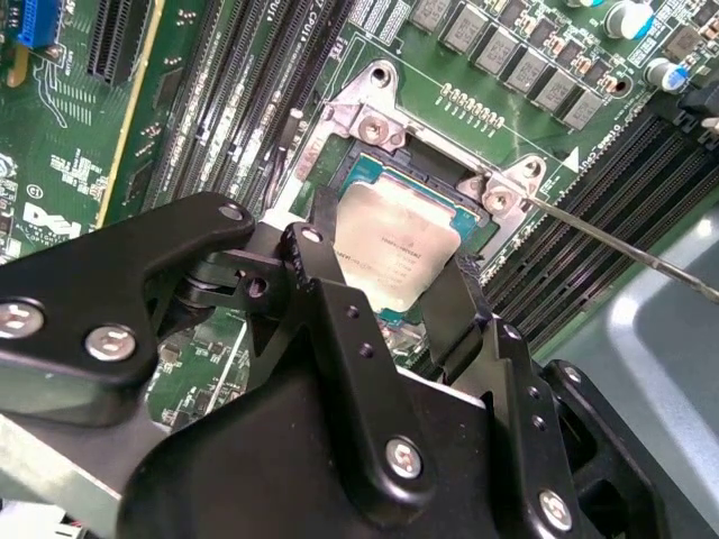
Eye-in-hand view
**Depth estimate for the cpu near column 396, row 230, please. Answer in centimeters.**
14.4 cm

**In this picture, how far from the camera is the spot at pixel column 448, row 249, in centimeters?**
14.9 cm

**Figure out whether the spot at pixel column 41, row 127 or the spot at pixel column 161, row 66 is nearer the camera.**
the spot at pixel column 161, row 66

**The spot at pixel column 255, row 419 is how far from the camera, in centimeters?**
6.3 cm

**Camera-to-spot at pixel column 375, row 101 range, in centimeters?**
12.8 cm

